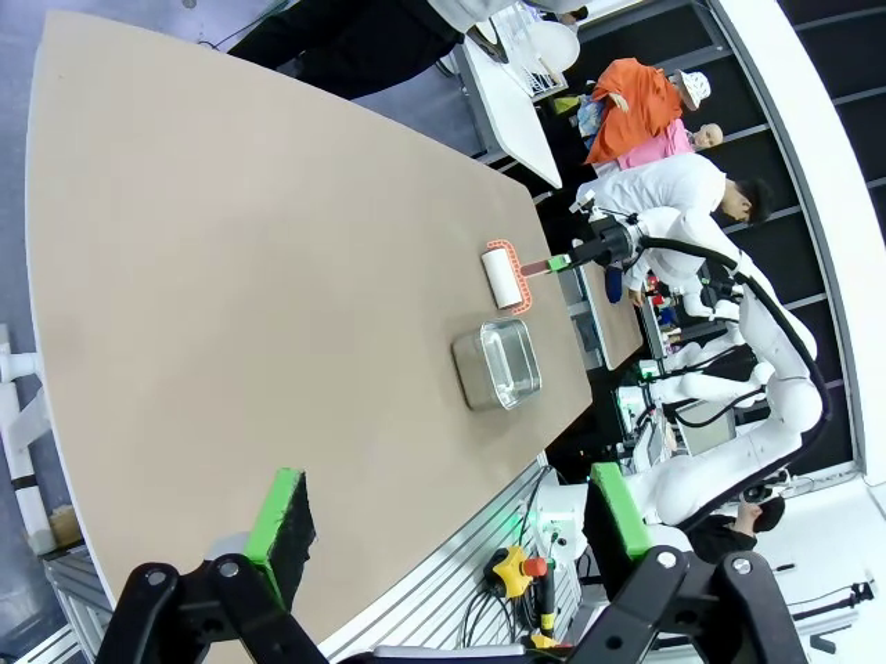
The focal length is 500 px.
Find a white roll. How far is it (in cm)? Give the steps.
Position in the image: (496, 263)
Endpoints: (493, 251), (511, 306)
Apparent size = √((511 - 493)² + (306 - 251)²) = 58 px
True size ≈ 10.2 cm
Distance = focal length · true size / apparent size = 500 · 10.2 / 58 = 87.9 cm
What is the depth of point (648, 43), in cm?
369.6
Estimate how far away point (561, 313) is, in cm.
121.7
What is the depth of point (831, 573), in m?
2.551
